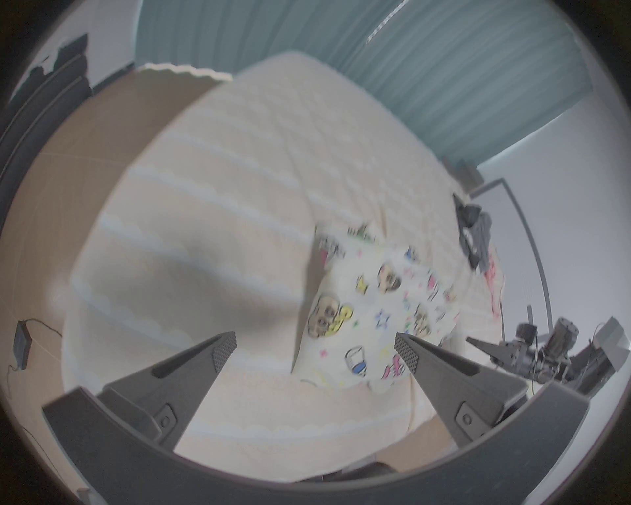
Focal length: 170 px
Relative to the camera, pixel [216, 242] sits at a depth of 0.162 metres.
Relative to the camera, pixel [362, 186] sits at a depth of 0.325 metres.
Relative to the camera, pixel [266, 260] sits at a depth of 0.183 metres.
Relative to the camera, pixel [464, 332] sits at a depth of 0.356 metres.
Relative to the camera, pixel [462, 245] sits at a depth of 0.613 metres.
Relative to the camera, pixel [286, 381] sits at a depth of 0.150 metres.
